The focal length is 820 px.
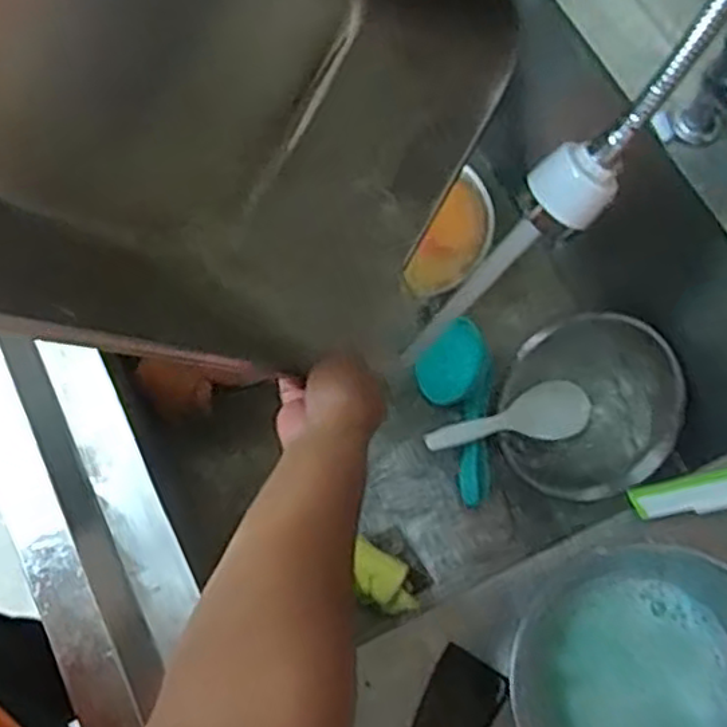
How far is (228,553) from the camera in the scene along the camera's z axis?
18.63 inches

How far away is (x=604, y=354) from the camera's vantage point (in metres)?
0.90

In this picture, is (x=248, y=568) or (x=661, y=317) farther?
(x=661, y=317)

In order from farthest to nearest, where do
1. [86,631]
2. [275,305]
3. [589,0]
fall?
[589,0], [275,305], [86,631]

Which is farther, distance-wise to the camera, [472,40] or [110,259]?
[472,40]

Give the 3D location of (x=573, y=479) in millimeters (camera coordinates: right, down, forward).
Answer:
(215, 119, 846)

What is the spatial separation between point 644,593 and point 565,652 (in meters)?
0.07

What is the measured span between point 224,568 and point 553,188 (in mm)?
305

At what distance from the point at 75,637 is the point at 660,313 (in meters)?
0.63

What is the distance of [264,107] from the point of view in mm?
688

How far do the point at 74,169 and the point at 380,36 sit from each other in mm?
272

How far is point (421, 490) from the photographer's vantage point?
89.7 cm

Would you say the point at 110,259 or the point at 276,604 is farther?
the point at 110,259

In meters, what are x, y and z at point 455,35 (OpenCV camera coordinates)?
(0.072, -0.258, 0.652)

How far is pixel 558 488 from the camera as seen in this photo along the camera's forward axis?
848 mm

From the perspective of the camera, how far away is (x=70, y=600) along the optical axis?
550 millimetres

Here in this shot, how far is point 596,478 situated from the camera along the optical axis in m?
0.82

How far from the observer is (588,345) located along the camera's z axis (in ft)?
2.94

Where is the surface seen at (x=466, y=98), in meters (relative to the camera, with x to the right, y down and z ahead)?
(0.080, -0.207, 0.644)

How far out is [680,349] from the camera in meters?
0.83

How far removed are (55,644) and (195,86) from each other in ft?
1.48

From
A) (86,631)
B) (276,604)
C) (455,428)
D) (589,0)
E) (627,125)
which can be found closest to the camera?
(276,604)

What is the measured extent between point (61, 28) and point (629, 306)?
607 mm
